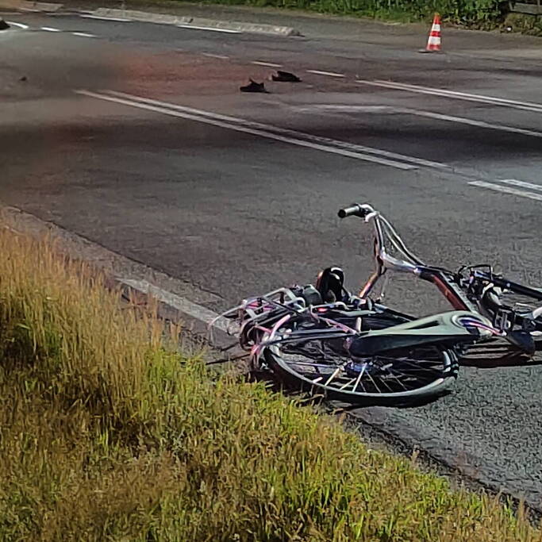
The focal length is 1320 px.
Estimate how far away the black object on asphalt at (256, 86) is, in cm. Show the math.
Opposite edges: (239, 90), (269, 91)
Physical size ≈ 39.2 cm
Apparent size = √((269 − 239)² + (91 − 90)²) = 30 px
Distance from the camera = focal length × physical size / apparent size = 1320 × 39.2 / 30 = 1724.8 cm
